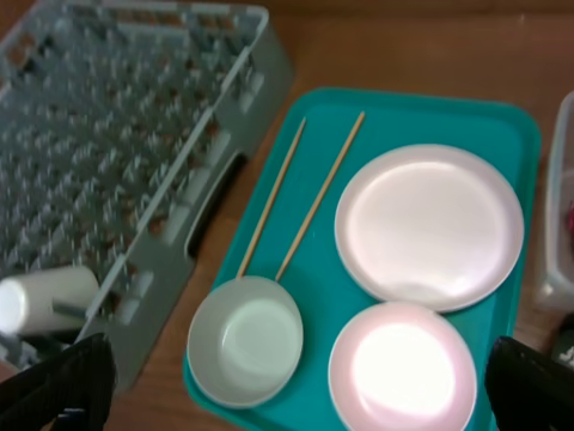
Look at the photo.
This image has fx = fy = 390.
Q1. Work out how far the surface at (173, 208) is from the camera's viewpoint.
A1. ~0.44 m

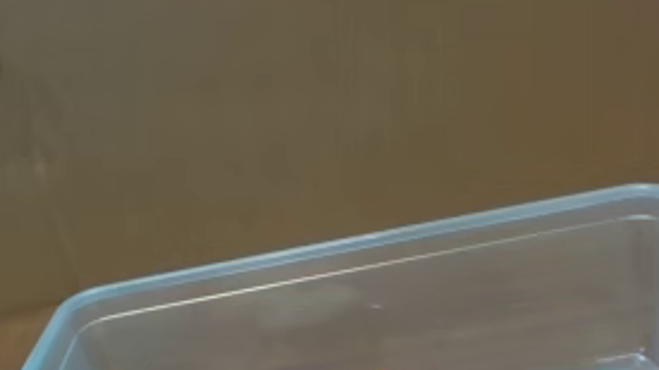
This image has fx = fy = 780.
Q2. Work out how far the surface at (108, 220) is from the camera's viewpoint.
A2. ~0.60 m

